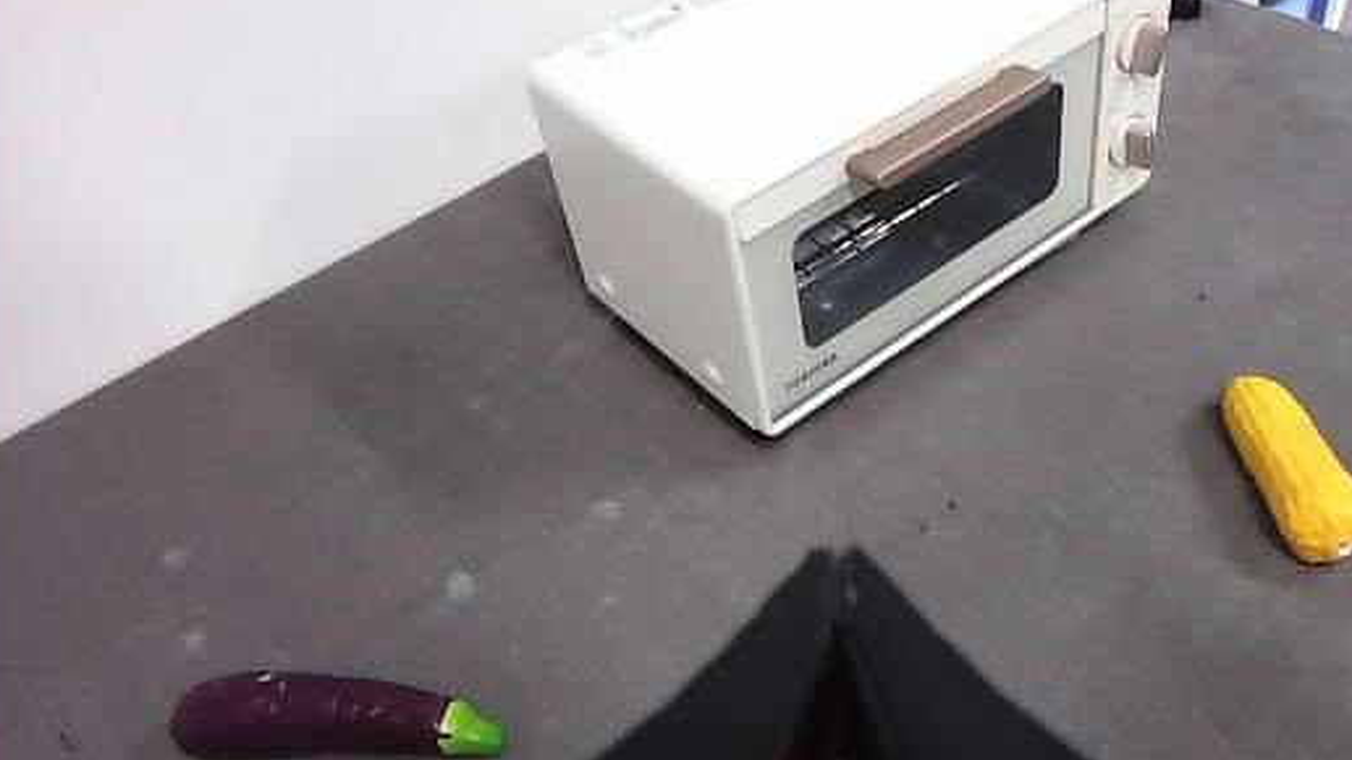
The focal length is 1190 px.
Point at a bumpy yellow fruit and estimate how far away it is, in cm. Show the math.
Position in the image: (1319, 504)
Edge pixels: (1258, 484), (1330, 446)
Size in pixels = √((1330 − 1258)² + (484 − 446)²) = 81 px
Actual size ≈ 4.3 cm
Depth = focal length × actual size ÷ size in pixels = 1190 × 4.3 ÷ 81 = 63.2 cm
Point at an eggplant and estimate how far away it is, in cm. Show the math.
Position in the image: (258, 714)
Edge pixels: (174, 715), (478, 715)
Size in pixels = 478 − 174 = 304 px
Actual size ≈ 15.4 cm
Depth = focal length × actual size ÷ size in pixels = 1190 × 15.4 ÷ 304 = 60.3 cm
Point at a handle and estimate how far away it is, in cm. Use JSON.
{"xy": [939, 134], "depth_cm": 63.1}
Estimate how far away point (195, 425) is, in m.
0.808
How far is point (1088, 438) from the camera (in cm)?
72.2
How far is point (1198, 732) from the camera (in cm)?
58.3
